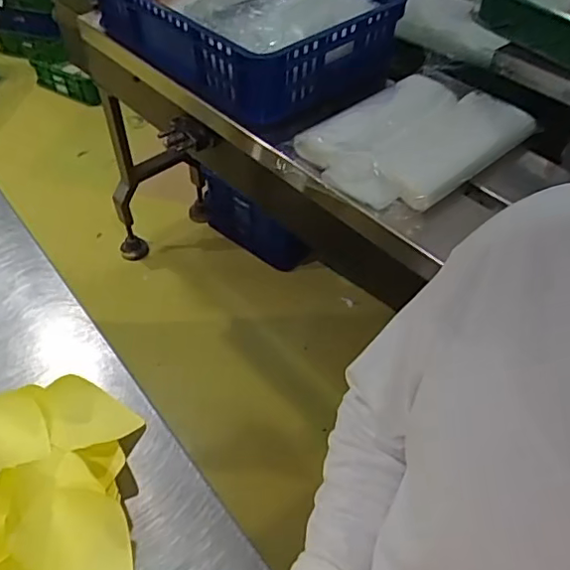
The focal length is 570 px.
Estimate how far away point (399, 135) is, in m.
0.947
